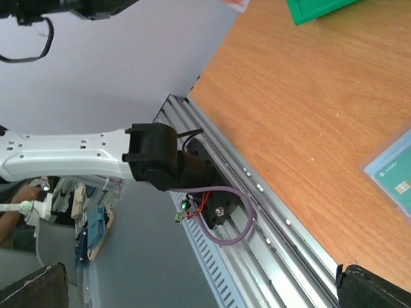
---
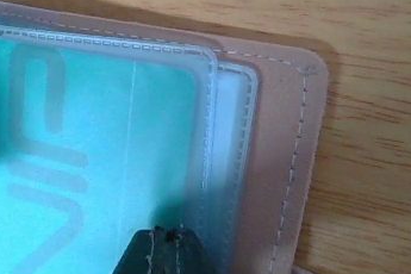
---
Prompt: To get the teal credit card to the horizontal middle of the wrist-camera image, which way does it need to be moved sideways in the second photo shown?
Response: right

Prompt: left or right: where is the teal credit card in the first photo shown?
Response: right

